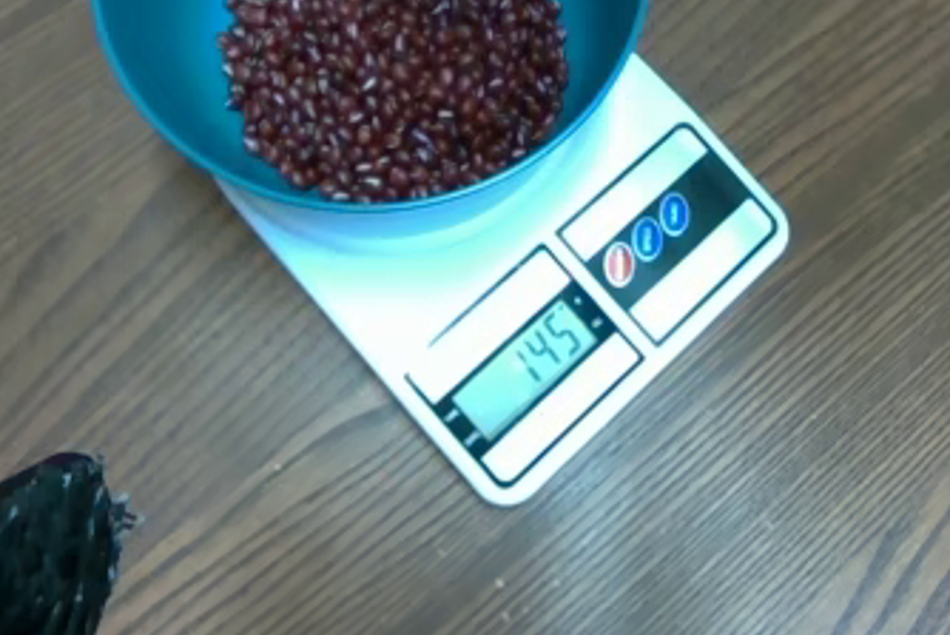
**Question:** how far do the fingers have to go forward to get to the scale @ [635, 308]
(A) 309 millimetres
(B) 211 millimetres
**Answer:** B

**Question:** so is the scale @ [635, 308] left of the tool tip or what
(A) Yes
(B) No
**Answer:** B

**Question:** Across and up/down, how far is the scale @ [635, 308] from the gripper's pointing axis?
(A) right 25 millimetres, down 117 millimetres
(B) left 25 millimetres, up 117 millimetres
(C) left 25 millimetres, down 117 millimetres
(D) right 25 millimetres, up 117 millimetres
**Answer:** A

